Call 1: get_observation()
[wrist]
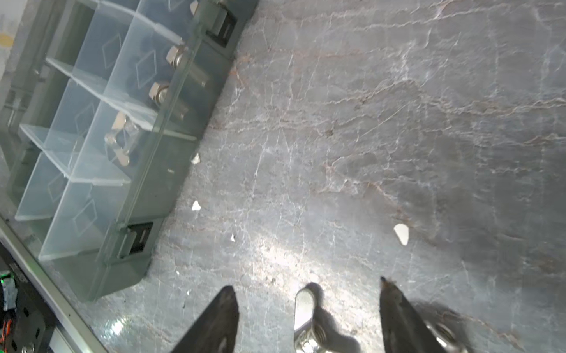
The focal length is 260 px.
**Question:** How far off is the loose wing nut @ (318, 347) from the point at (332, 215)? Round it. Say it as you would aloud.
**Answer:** eight centimetres

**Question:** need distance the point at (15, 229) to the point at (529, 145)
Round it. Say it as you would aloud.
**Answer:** fifty-nine centimetres

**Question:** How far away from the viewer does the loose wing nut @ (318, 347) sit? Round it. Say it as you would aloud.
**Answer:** eighteen centimetres

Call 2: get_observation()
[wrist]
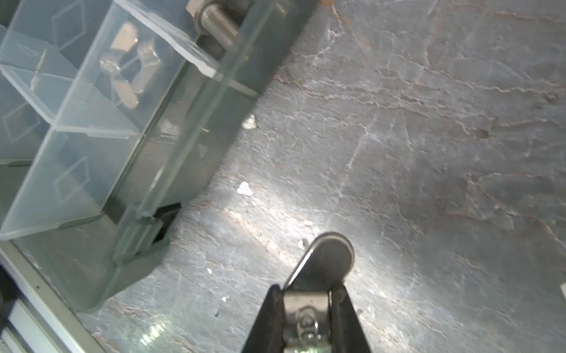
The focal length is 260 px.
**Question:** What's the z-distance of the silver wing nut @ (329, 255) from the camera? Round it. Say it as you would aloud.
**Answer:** nine centimetres

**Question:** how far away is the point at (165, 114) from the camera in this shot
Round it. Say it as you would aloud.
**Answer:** twenty centimetres

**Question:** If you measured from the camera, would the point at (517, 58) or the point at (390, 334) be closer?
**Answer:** the point at (517, 58)

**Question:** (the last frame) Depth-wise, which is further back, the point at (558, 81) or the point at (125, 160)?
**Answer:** the point at (125, 160)

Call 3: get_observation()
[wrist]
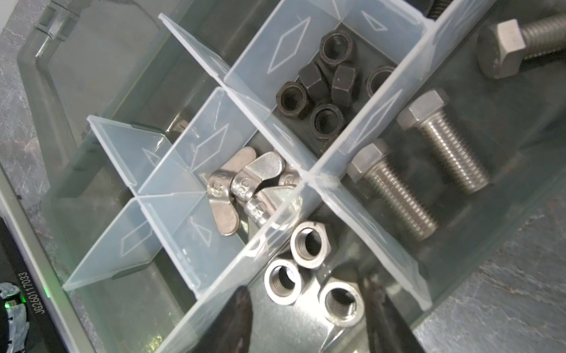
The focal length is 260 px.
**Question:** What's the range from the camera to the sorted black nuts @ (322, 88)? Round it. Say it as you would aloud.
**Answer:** fifteen centimetres

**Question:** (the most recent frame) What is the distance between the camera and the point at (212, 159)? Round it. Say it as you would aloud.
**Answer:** seventeen centimetres

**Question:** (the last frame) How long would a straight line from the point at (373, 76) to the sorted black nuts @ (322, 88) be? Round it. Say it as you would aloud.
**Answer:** three centimetres

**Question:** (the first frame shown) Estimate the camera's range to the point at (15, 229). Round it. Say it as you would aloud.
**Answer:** forty-two centimetres

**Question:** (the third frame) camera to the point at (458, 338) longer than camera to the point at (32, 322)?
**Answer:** no

